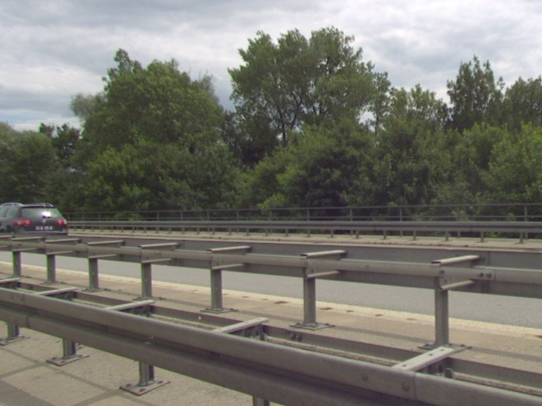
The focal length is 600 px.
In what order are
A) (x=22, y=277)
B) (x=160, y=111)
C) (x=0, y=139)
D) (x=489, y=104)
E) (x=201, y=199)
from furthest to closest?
(x=0, y=139) → (x=160, y=111) → (x=201, y=199) → (x=489, y=104) → (x=22, y=277)

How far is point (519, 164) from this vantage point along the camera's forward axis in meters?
28.0

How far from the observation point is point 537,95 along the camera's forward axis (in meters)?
64.7

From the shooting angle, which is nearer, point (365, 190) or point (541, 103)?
point (365, 190)

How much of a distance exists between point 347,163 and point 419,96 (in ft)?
54.0

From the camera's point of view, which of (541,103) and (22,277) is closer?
(22,277)

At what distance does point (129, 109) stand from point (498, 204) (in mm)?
47177

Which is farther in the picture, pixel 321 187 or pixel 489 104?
pixel 489 104

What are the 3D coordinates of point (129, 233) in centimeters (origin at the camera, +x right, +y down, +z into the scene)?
(-179, 39, 813)

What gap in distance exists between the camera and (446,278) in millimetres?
4428

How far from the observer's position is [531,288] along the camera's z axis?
394 cm

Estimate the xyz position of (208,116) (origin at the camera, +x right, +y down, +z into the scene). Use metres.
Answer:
(-6.65, -9.16, 67.72)

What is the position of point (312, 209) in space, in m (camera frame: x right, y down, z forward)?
(2.53, 0.35, 35.90)

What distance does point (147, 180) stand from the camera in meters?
59.7

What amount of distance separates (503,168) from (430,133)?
5.98 meters

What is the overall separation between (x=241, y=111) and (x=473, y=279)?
76.8 m

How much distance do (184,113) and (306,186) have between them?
31253mm

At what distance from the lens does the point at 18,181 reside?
77221 millimetres

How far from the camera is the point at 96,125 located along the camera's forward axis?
7958cm

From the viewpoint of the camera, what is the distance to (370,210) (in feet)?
105

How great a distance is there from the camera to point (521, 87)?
66.4 metres

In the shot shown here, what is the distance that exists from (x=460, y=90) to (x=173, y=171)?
27396 mm

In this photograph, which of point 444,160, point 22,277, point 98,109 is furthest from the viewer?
point 98,109
